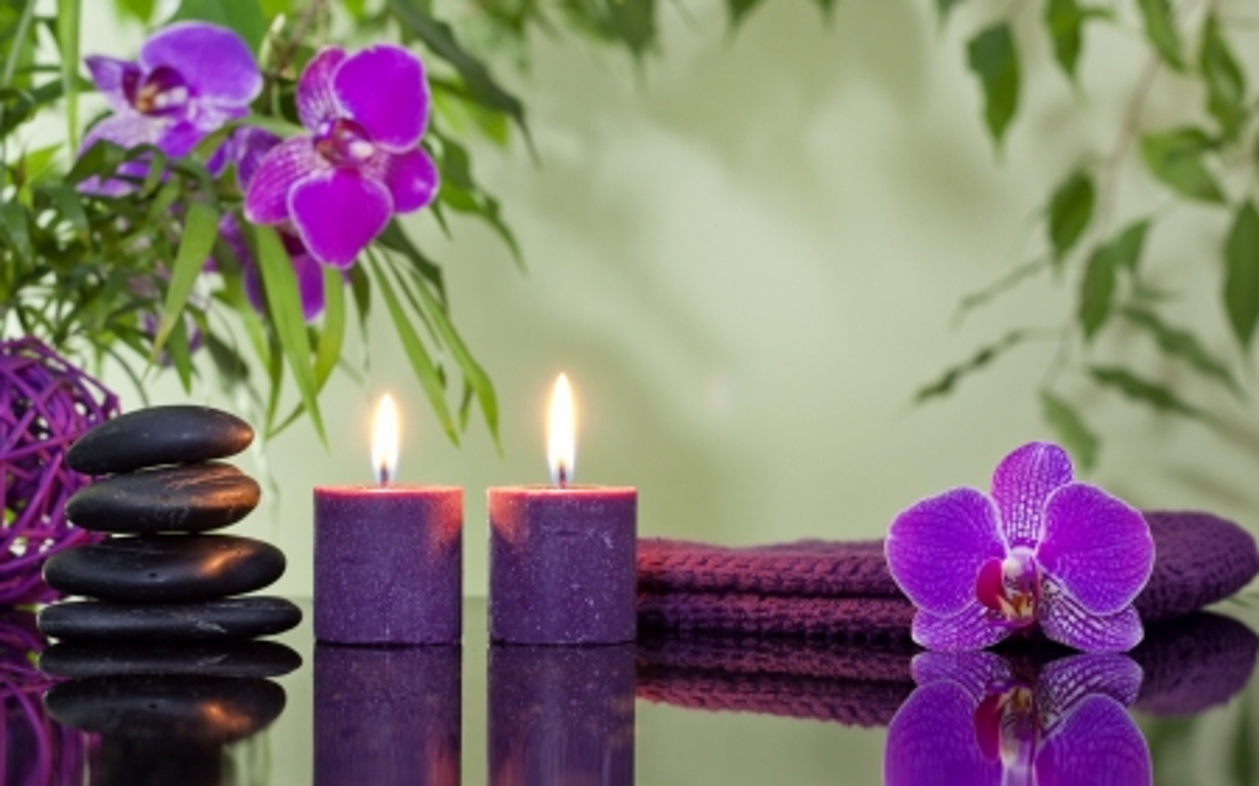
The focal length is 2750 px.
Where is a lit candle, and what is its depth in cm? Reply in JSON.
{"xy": [563, 552], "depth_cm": 88.1}
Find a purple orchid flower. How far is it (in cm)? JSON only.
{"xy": [1022, 560], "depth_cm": 87.5}
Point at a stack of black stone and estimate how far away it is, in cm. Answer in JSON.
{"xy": [166, 535], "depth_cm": 88.9}
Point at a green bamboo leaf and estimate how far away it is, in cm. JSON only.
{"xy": [289, 317], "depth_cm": 102.8}
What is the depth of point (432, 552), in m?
0.88
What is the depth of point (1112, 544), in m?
0.87
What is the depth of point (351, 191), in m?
1.04
